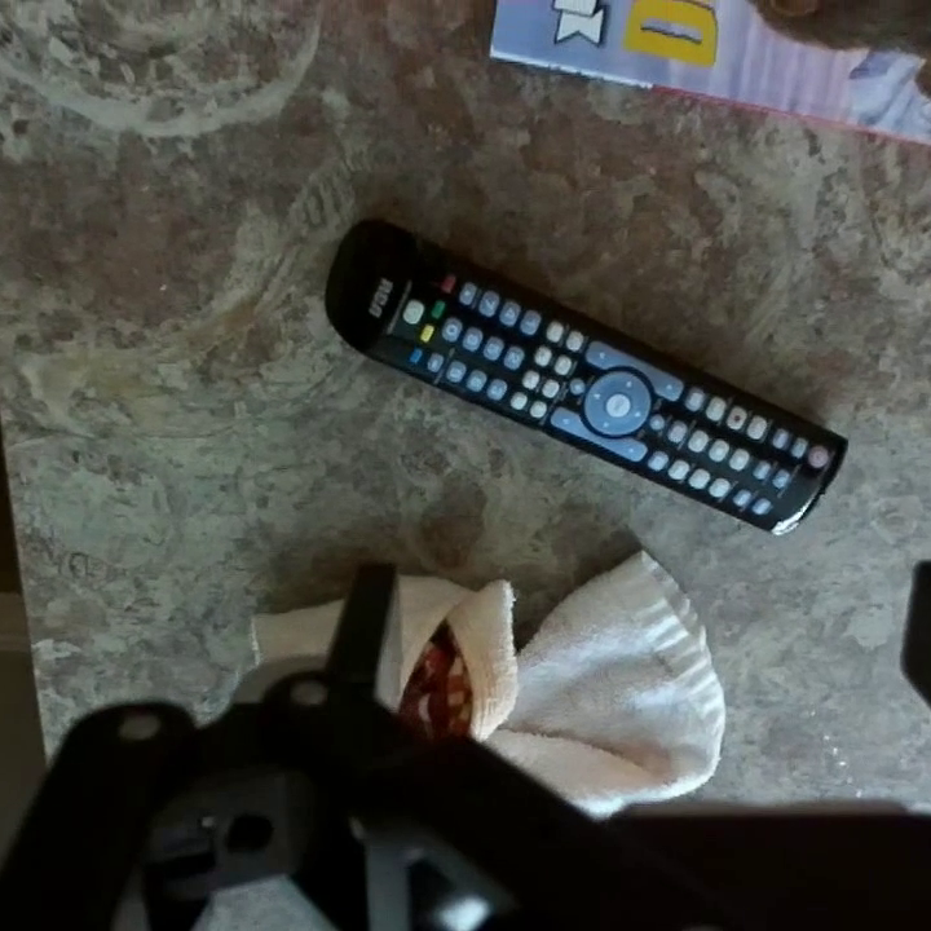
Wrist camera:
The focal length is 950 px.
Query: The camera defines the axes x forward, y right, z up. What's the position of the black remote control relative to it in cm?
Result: (35.3, 3.9, 3.6)
